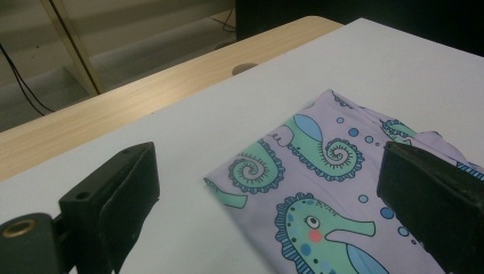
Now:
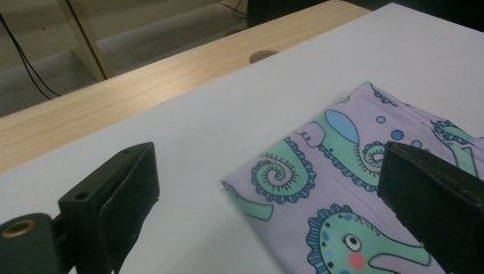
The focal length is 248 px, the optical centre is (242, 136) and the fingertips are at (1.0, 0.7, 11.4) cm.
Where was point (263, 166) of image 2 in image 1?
[239, 163]
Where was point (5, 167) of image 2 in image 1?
[9, 174]
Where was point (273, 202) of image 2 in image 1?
[247, 193]
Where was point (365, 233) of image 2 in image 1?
[324, 214]
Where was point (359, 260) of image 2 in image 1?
[317, 236]
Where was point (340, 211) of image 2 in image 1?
[304, 198]
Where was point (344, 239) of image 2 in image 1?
[306, 219]
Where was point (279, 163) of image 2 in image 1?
[253, 161]
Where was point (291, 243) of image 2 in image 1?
[262, 225]
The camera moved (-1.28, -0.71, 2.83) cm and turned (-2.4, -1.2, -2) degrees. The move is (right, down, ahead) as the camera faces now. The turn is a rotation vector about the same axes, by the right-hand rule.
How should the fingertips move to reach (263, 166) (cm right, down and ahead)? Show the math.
In image 1: (239, 163)
Lens distortion: small
With the camera's turn undone = (239, 163) rotated by (2.4, 1.2, 2) degrees = (243, 153)
Parallax in x = 243 - 263 = -20 px
Pixels from centre = 243 - 242 = 1 px
Depth = (focal length * move right - pixels from centre * move ahead) / parallax = (248 * (-1.28) - 1 * 2.83) / (-20) = (-317.44 - 2.83) / (-20) = -320.27 / (-20) = 16.0 cm
Right of the camera = (x - centre x) * depth / focal length = (263 - 242) * 16.0 / 248 = 1.4 cm
Down from the camera = (y - centre y) * depth / focal length = (166 - 136) * 16.0 / 248 = 1.9 cm
From the fingertips = (right, down, depth) - fingertips = (1.4, 1.9, 16.0) - (1.0, 0.7, 11.4) = (0.4, 1.2, 4.6) cm
Would the fingertips close on that exact spot? no
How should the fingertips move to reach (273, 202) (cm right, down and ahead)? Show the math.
In image 1: (247, 193)
Lens distortion: small
With the camera's turn undone = (247, 193) rotated by (2.4, 1.2, 2) degrees = (250, 182)
Parallax in x = 250 - 273 = -23 px
Pixels from centre = 250 - 242 = 8 px
Depth = (focal length * move right - pixels from centre * move ahead) / parallax = (248 * (-1.28) - 8 * 2.83) / (-23) = (-317.44 - 22.64) / (-23) = -340.08 / (-23) = 14.8 cm
Right of the camera = (x - centre x) * depth / focal length = (273 - 242) * 14.8 / 248 = 1.9 cm
Down from the camera = (y - centre y) * depth / focal length = (202 - 136) * 14.8 / 248 = 3.9 cm
From the fingertips = (right, down, depth) - fingertips = (1.9, 3.9, 14.8) - (1.0, 0.7, 11.4) = (0.9, 3.2, 3.4) cm
Would the fingertips close on that exact spot? no
